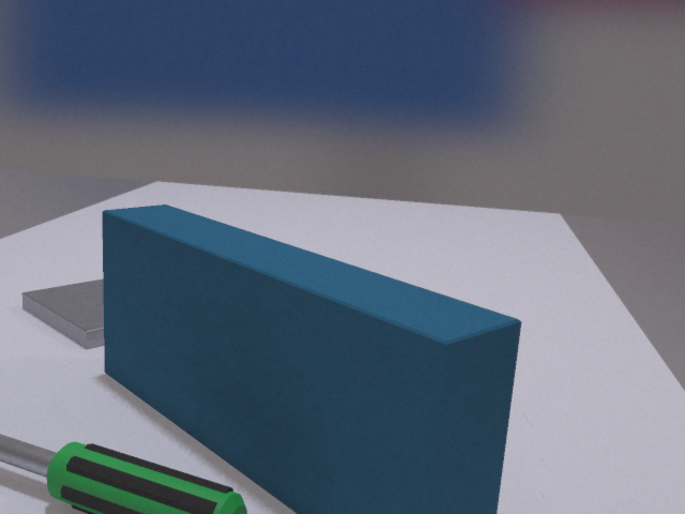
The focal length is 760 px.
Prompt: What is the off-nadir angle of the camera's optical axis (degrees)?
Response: Roughly 76°

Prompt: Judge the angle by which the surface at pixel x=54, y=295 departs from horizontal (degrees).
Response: Roughly 0°

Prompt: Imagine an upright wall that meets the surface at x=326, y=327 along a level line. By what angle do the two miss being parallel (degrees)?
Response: Roughly 0°

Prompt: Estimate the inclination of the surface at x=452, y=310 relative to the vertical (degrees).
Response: Roughly 90°

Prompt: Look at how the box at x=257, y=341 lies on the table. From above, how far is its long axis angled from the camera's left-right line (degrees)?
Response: Roughly 46°

